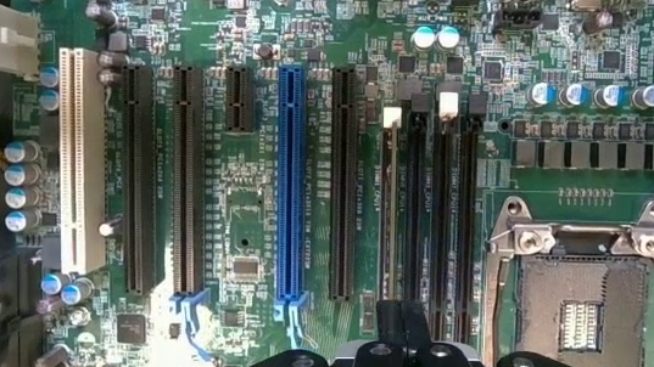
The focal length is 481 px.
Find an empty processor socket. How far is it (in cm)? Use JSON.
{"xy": [581, 313], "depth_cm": 18.9}
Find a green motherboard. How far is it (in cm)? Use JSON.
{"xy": [255, 16], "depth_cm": 18.9}
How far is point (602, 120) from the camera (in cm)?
18.7
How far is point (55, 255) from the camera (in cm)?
19.1
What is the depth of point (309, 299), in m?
0.194
